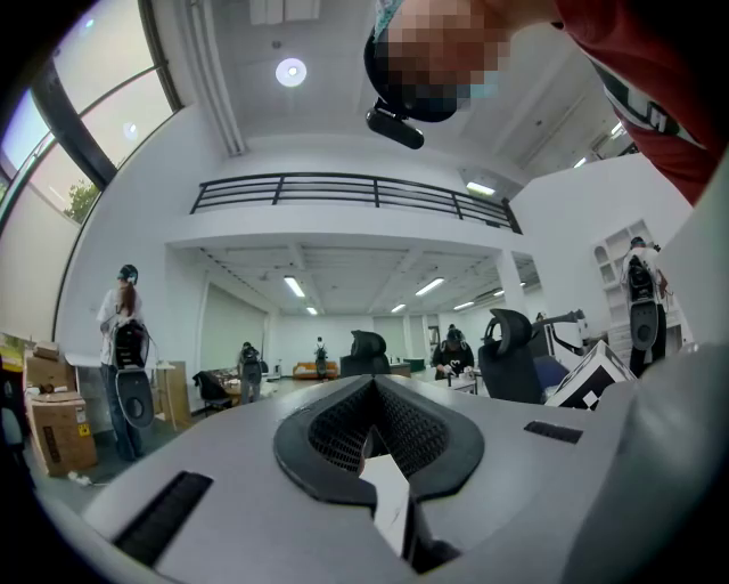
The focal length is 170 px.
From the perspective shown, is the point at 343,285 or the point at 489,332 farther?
the point at 343,285

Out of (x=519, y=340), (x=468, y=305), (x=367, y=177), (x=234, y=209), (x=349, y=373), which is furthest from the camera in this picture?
(x=468, y=305)

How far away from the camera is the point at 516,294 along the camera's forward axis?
7.315 feet

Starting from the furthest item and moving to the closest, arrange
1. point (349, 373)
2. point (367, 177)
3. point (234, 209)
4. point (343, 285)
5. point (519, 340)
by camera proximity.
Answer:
point (343, 285) > point (367, 177) > point (234, 209) > point (349, 373) > point (519, 340)

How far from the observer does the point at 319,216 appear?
1.958 m

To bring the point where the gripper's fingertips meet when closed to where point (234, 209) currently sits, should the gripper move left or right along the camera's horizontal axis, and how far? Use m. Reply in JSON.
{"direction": "left", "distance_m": 1.781}

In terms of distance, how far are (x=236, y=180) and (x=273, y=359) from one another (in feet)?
17.711

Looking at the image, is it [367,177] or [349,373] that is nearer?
[349,373]

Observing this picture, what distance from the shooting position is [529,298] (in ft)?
14.795

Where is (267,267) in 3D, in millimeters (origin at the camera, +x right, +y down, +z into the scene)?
(-2029, -467, 3103)

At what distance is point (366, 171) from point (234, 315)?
4369 mm

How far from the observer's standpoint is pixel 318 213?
1962mm

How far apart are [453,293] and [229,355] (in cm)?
666.5

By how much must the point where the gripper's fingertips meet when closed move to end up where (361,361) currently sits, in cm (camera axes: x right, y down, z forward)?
(-5.2, 34.1, 81.6)

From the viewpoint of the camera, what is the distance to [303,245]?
2501 millimetres

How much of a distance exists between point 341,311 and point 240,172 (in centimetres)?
531.8

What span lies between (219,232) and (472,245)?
3476 mm

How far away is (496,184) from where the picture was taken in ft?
14.436

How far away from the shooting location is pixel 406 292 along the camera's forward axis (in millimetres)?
5156

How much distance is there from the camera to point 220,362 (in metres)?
2.819

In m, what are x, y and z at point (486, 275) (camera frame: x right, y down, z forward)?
(3.189, -0.422, 4.146)

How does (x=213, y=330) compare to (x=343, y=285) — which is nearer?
(x=213, y=330)

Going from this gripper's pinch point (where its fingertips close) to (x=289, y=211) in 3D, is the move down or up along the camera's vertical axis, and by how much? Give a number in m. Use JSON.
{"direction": "up", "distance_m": 1.036}

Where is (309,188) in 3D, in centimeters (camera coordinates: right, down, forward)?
(-91.3, -155.1, 230.8)

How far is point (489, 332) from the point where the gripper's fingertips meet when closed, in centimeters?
71.0

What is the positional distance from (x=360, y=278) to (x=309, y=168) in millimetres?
2483

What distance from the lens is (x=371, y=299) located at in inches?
218.06
